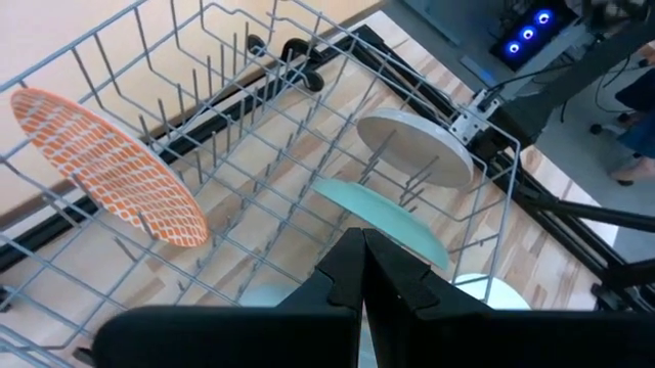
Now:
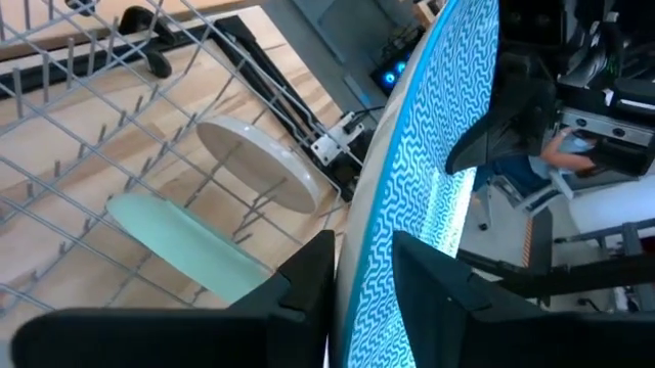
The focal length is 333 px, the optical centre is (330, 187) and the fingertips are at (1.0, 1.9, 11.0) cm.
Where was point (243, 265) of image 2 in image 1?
[422, 225]
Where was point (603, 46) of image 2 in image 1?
out of view
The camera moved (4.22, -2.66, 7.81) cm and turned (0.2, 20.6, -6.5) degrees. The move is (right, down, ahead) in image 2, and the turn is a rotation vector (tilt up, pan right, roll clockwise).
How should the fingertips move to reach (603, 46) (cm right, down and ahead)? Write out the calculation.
Same point in image 1: out of view, so can't triangulate
Depth by eye ≈ 23.9 cm
Right of the camera ≈ 19.9 cm
Down from the camera ≈ -10.3 cm
From the fingertips = (right, down, depth) − fingertips = (19.9, -10.3, 23.9) − (1.0, 1.9, 11.0) = (18.9, -12.2, 12.9) cm
If I closed now, would that point be between the fingertips? no
